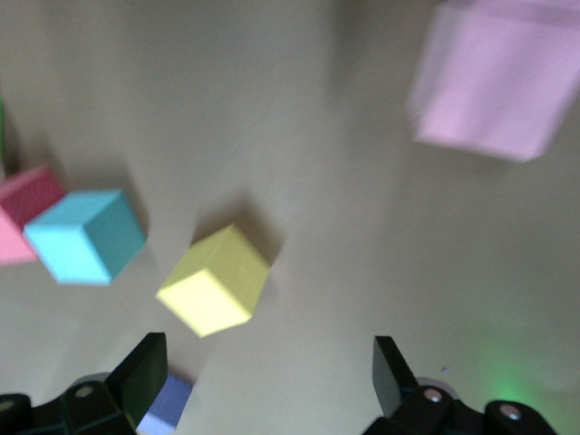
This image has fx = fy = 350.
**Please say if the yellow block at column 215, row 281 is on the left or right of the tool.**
left

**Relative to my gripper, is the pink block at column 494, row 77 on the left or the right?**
right

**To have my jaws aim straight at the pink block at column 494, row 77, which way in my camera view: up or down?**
up

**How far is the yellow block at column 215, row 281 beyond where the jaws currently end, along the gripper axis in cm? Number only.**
10.9

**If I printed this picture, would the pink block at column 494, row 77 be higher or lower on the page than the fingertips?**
higher

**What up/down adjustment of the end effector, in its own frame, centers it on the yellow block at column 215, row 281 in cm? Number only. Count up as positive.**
0.6

